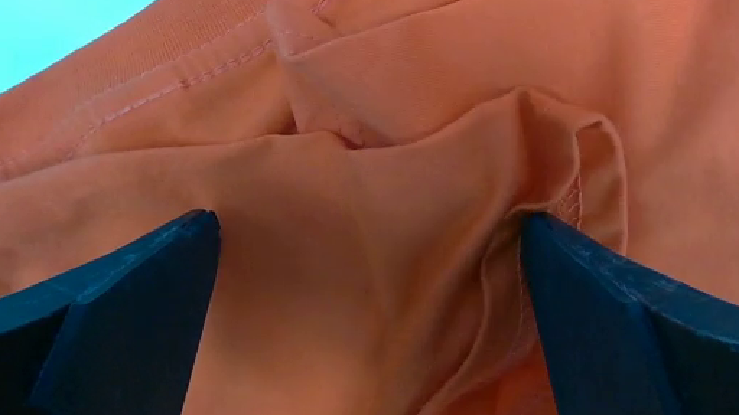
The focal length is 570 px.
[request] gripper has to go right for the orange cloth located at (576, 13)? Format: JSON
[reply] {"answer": true}
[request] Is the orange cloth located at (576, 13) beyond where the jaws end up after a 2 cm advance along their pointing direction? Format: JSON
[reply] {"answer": true}
